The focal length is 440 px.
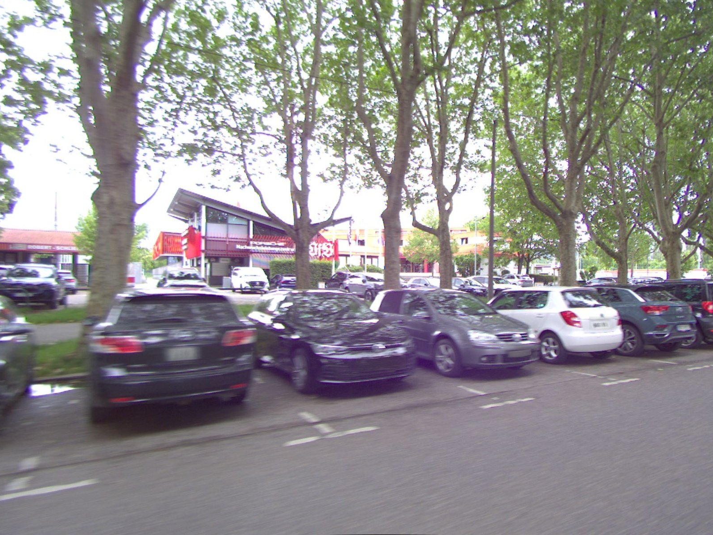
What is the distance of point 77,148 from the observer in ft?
67.4

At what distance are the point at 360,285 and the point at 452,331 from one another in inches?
676

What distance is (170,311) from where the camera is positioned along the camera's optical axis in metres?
4.85

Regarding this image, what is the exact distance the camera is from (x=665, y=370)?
281 inches

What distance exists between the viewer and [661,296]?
358 inches

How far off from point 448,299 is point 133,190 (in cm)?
1185

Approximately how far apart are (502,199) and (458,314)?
1140 inches

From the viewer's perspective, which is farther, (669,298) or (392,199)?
(392,199)

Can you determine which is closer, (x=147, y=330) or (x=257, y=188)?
(x=147, y=330)

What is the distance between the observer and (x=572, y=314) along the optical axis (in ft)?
26.9

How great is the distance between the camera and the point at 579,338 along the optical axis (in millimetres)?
7994

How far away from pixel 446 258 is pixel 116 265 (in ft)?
50.1

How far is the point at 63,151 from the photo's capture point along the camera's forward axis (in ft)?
62.2

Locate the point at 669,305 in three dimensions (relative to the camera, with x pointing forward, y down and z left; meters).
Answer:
(9.00, 0.78, -6.73)

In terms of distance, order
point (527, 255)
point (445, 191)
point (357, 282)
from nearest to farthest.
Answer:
point (445, 191)
point (357, 282)
point (527, 255)

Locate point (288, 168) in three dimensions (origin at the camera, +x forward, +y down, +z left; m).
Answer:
(17.04, -3.63, 2.57)

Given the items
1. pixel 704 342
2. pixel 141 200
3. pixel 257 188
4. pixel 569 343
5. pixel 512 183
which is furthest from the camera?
pixel 512 183

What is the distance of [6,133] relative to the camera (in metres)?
19.7

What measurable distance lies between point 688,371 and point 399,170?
7230 mm

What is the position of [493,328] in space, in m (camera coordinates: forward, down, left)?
(6.98, 0.94, -2.23)

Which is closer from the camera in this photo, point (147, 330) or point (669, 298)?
point (147, 330)

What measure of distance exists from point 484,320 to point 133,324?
517cm

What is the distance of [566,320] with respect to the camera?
8.05 meters
